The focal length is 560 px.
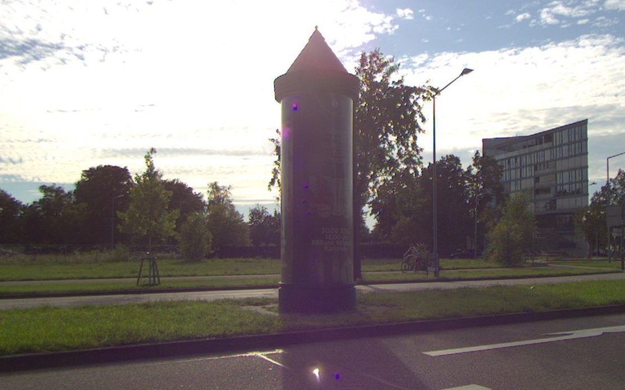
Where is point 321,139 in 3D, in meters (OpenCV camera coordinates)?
(0.16, -0.98, 10.49)

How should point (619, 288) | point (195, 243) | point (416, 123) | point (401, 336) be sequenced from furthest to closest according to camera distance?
point (195, 243), point (416, 123), point (619, 288), point (401, 336)

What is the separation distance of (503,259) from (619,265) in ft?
26.9

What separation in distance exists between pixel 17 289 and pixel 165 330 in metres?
13.9

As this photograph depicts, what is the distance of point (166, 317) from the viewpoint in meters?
8.30

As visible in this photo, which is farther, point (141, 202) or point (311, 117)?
point (141, 202)

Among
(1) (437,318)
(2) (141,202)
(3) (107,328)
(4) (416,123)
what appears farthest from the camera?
(4) (416,123)

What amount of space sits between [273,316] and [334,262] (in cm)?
206

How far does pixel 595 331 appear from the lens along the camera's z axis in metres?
8.90

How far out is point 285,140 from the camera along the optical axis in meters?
10.7

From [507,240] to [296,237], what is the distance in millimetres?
36891

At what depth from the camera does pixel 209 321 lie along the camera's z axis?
27.1ft

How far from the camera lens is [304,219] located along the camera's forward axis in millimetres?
10333

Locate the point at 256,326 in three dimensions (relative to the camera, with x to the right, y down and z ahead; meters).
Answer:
(-0.80, 1.81, 7.89)

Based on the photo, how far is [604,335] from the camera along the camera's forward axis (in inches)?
335

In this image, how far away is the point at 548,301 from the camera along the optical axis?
1121cm

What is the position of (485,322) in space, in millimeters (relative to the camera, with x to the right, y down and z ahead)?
(3039, 2158, 9698)

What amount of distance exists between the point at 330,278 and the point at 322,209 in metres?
1.24

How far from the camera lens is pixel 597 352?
23.5 feet

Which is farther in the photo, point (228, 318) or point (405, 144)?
point (405, 144)

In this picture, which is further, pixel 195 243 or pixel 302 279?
pixel 195 243

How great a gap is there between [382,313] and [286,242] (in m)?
2.42

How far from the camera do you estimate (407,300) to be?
1132cm
